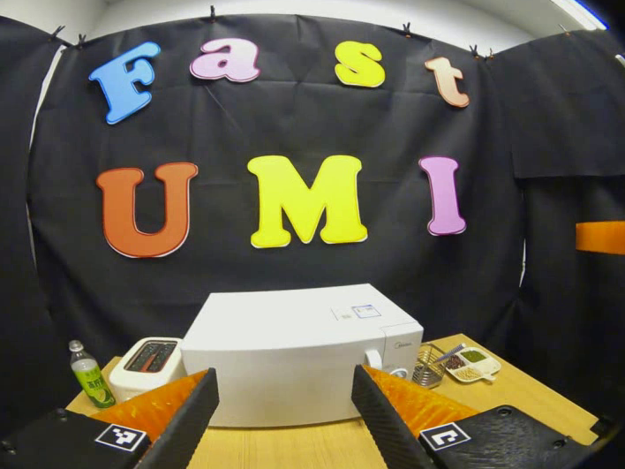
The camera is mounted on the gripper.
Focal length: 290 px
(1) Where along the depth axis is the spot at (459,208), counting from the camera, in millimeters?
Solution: 891 millimeters
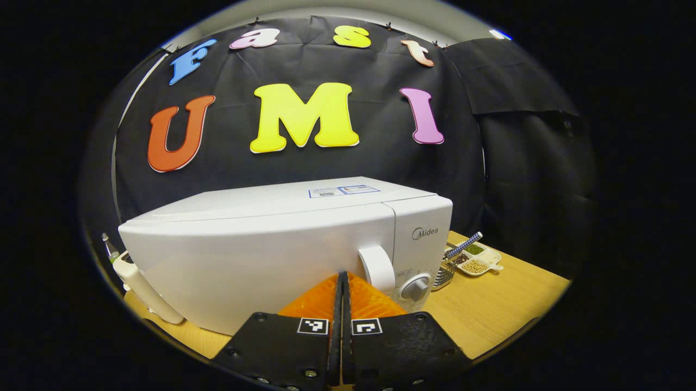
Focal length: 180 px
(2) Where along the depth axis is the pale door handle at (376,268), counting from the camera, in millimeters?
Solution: 120 millimeters
